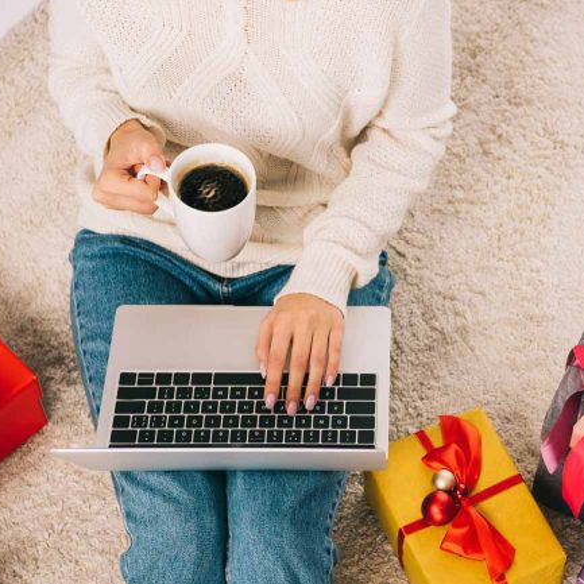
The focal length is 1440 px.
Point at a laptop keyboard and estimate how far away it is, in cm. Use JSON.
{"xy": [239, 412], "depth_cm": 154.5}
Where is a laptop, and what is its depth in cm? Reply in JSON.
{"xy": [223, 397], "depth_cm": 155.3}
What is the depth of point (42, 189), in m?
2.027
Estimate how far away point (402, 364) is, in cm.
191.2
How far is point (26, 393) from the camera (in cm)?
176.1
